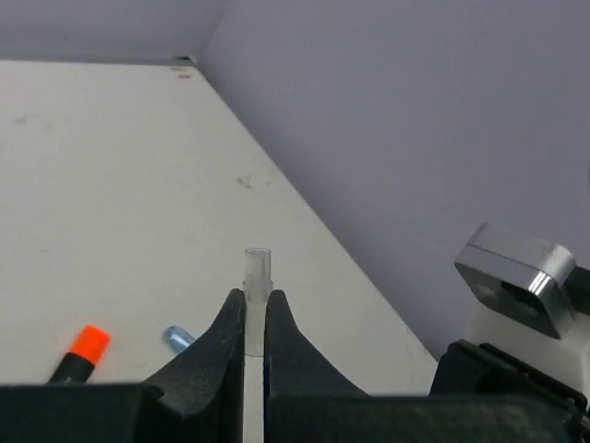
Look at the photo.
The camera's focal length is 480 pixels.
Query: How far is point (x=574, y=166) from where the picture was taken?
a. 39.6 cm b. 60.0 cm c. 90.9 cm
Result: b
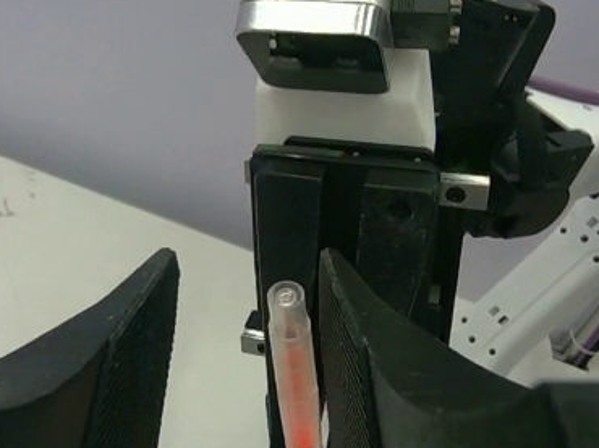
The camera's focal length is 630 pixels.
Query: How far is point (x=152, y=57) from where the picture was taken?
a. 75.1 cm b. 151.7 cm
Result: a
